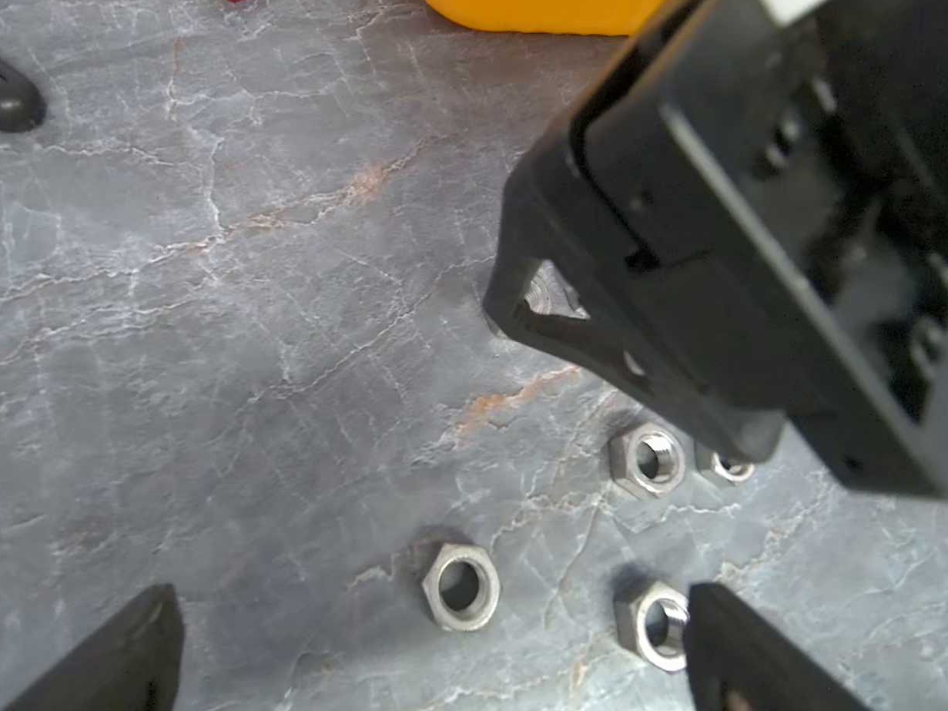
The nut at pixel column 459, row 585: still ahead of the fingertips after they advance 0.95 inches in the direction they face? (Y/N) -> Y
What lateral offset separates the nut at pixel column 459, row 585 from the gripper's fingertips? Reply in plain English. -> My estimate is 0.4 inches to the right.
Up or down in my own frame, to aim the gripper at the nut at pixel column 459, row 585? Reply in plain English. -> Shift down.
